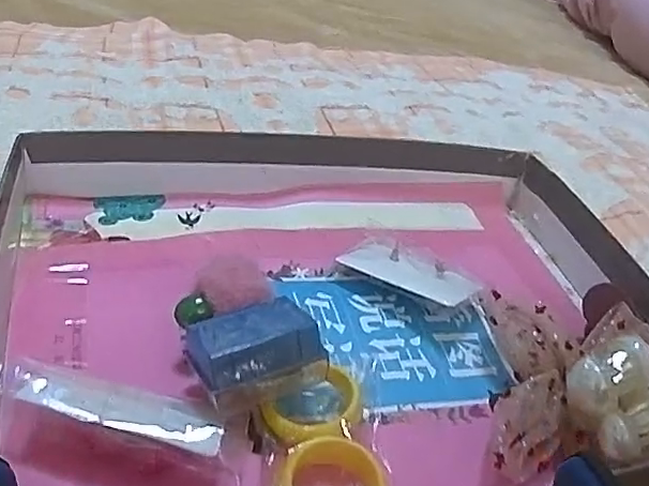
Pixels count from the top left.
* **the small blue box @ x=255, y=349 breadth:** 0.044 meters
